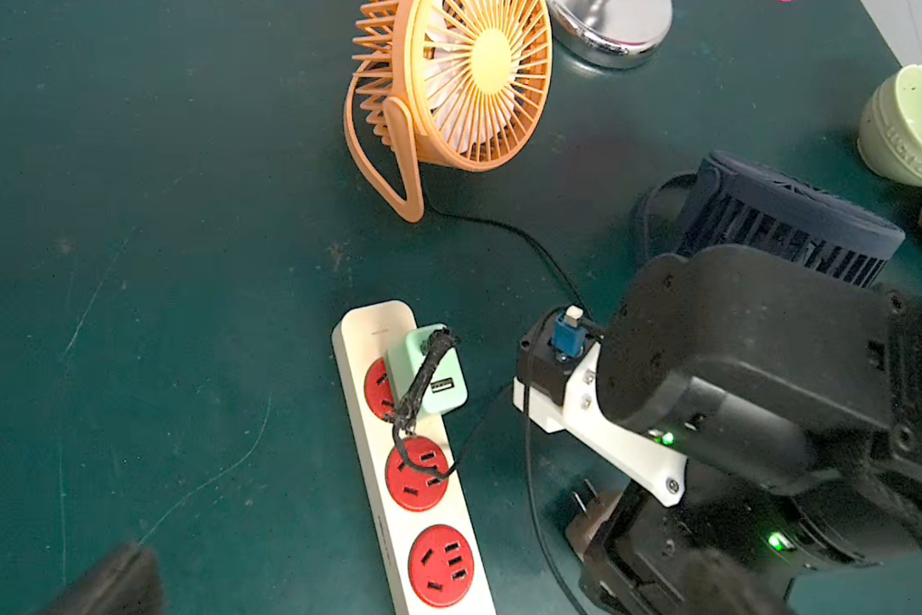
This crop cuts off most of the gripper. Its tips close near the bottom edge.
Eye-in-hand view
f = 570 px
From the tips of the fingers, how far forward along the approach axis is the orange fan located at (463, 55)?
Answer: Approx. 288 millimeters
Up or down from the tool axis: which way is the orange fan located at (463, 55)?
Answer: Up
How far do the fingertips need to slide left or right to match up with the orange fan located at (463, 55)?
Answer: Right: 24 millimeters
